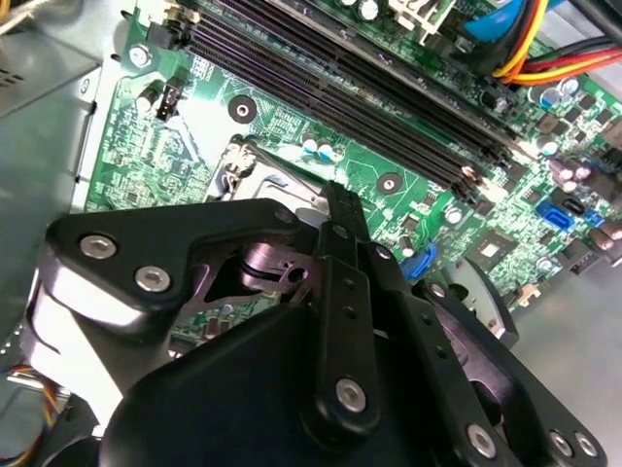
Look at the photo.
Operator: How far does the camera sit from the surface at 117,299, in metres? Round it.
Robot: 0.06 metres.
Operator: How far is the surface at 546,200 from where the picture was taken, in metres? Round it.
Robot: 0.19 metres.
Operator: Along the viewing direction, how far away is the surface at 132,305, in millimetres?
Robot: 65 millimetres.
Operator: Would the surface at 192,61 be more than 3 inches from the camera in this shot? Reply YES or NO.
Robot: YES.
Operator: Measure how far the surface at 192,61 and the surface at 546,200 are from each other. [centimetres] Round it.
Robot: 17 centimetres.
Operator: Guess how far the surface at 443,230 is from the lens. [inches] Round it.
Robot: 8 inches.
